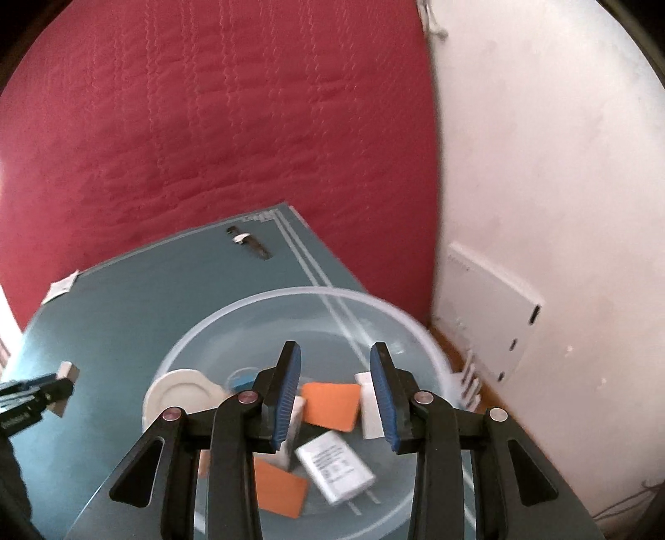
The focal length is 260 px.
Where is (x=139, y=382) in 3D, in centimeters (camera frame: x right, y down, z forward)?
(-19.8, 10.3, 19.0)

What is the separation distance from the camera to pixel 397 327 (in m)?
0.204

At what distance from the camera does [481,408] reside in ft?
2.419

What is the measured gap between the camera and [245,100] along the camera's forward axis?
18.09 inches

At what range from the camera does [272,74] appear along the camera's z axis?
446 mm

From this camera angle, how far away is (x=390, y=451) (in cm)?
14.1

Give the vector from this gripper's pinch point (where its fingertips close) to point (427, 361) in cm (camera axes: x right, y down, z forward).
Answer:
(6.7, 2.1, 4.0)

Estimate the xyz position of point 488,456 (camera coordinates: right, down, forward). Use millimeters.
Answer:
(43, 48, 48)

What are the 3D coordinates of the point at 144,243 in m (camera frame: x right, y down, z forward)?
(-0.482, -0.098, 0.521)

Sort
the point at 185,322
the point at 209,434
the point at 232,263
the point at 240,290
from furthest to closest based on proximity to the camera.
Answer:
the point at 232,263 → the point at 240,290 → the point at 185,322 → the point at 209,434

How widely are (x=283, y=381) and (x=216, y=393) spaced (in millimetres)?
105

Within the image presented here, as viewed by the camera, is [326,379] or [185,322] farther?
[185,322]

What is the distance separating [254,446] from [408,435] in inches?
1.78

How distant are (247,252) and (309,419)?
12.37 inches

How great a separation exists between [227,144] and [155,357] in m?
0.492

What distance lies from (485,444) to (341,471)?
3.69 inches

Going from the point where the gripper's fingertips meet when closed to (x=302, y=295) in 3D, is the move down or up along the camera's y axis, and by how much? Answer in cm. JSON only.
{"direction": "up", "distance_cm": 2.3}

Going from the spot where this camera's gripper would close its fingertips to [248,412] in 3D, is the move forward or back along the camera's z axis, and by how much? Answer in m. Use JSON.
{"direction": "back", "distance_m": 0.061}

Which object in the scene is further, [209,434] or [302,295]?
[302,295]

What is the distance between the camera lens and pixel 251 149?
0.525m

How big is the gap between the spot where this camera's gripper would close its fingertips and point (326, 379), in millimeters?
81

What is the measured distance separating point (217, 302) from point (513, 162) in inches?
27.15

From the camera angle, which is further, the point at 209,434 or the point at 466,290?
the point at 466,290

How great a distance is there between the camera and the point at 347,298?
0.761 ft

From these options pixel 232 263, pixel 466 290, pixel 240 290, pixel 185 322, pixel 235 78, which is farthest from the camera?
pixel 466 290

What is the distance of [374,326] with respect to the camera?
0.222 metres

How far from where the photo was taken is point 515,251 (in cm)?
54.8
